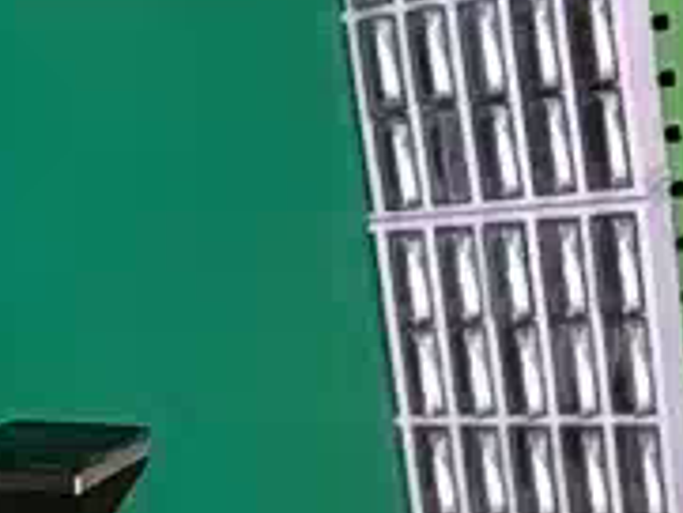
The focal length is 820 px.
The straight-line distance between the surface at (x=220, y=133) and the surface at (x=307, y=341) is 15.8 centimetres.
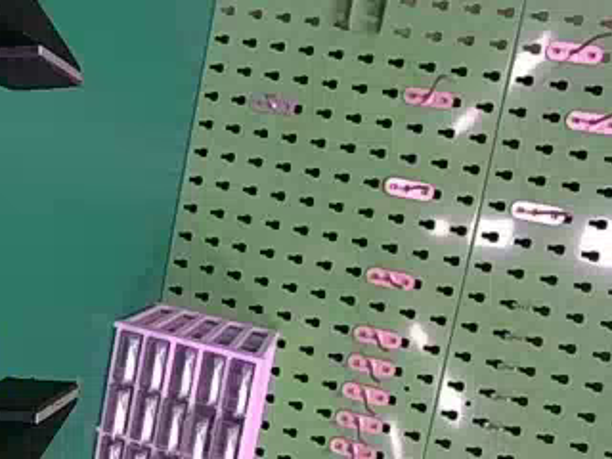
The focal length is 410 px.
The straight-line distance between the surface at (x=190, y=295) and the surface at (x=113, y=211) is 25.3 centimetres.
